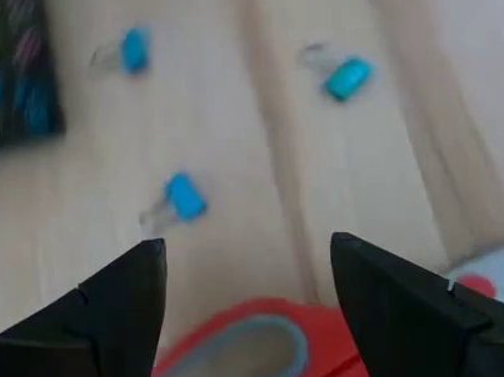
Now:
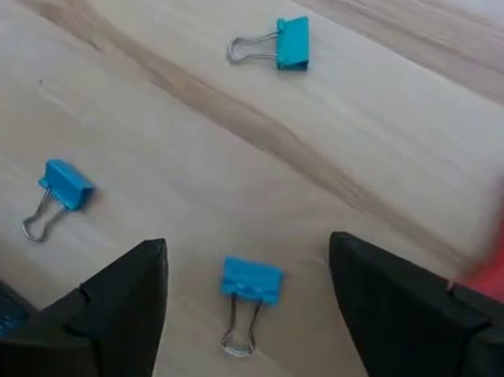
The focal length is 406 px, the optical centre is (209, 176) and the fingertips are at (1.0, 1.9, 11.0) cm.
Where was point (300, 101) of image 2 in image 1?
[318, 120]
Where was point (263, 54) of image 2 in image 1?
[325, 69]
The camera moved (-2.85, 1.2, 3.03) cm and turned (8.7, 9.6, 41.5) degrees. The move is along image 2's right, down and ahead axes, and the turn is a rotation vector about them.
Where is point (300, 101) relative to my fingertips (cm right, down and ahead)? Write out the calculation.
Same point in image 1: (318, 120)
Lens distortion: small
Corrected for the turn = (318, 120) rotated by (-8.7, -9.6, -41.5) degrees = (211, 145)
Parallax in x = 211 - 300 = -89 px
Pixels from centre = 211 - 209 = 2 px
Depth = (focal length * move right - pixels from centre * move ahead) / parallax = (406 * (-2.85) - 2 * 3.03) / (-89) = (-1157.1 - 6.06) / (-89) = -1163.16 / (-89) = 13.1 cm
Right of the camera = (x - centre x) * depth / focal length = (300 - 209) * 13.1 / 406 = 2.9 cm
Down from the camera = (y - centre y) * depth / focal length = (101 - 176) * 13.1 / 406 = -2.4 cm
Offset = (right, down, depth) - fingertips = (2.9, -2.4, 13.1) - (1.0, 1.9, 11.0) = (1.9, -4.3, 2.1) cm
Would closing now pinch that exact spot? no
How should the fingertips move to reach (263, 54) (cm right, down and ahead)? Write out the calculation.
Same point in image 1: (325, 69)
Lens distortion: small
Corrected for the turn = (325, 69) rotated by (-8.7, -9.6, -41.5) degrees = (184, 105)
Parallax in x = 184 - 263 = -79 px
Pixels from centre = 184 - 209 = -25 px
Depth = (focal length * move right - pixels from centre * move ahead) / parallax = (406 * (-2.85) - (-25) * 3.03) / (-79) = (-1157.1 - (-75.75)) / (-79) = -1081.35 / (-79) = 13.7 cm
Right of the camera = (x - centre x) * depth / focal length = (263 - 209) * 13.7 / 406 = 1.8 cm
Down from the camera = (y - centre y) * depth / focal length = (54 - 176) * 13.7 / 406 = -4.1 cm
Offset = (right, down, depth) - fingertips = (1.8, -4.1, 13.7) - (1.0, 1.9, 11.0) = (0.8, -6.0, 2.7) cm
Would closing now pinch that exact spot? no
